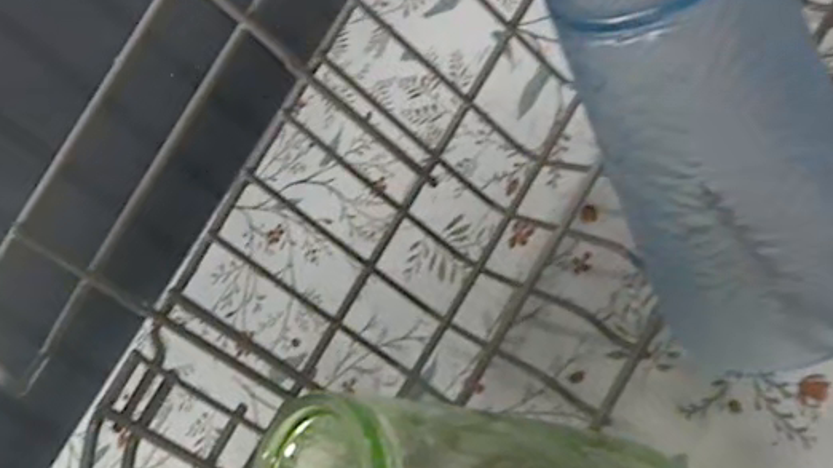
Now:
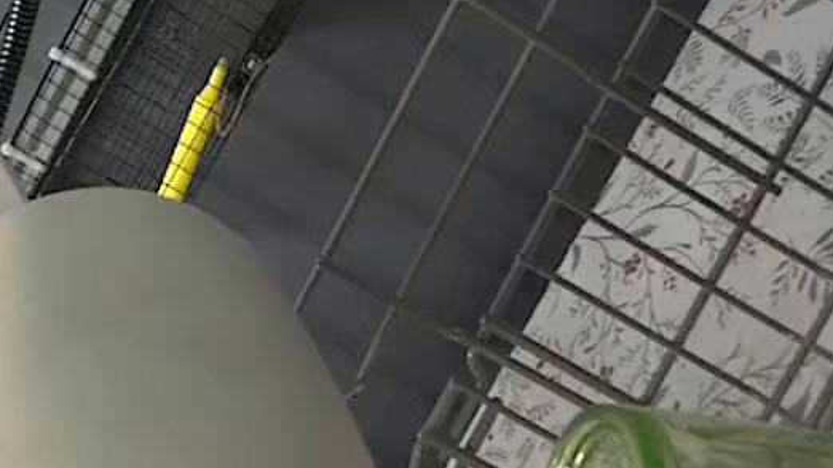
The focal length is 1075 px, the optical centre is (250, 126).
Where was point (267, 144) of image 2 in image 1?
out of view
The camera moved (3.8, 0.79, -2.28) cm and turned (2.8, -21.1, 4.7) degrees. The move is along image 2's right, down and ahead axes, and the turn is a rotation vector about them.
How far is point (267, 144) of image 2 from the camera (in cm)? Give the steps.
In image 1: out of view, so can't triangulate
Depth ≈ 82.1 cm
